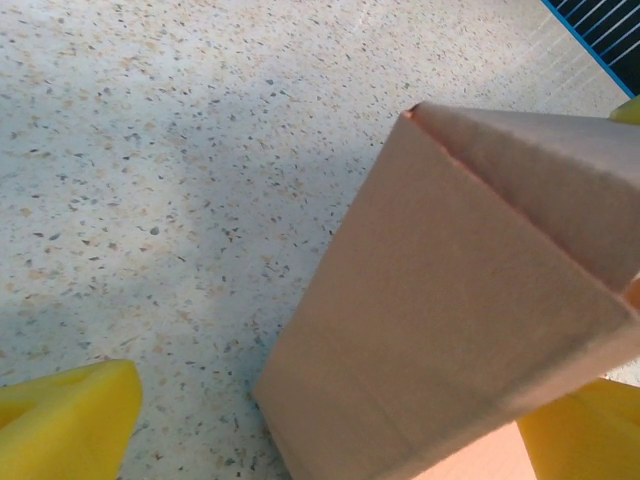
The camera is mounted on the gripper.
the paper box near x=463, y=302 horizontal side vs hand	right
